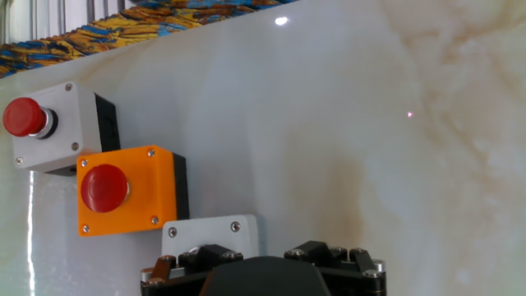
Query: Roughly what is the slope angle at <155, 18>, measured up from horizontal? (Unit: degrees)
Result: 0°
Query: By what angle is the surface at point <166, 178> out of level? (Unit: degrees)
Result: 90°
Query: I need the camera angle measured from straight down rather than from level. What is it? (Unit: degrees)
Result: 16°
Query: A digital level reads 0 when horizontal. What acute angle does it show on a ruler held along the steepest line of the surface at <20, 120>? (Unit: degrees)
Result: 5°
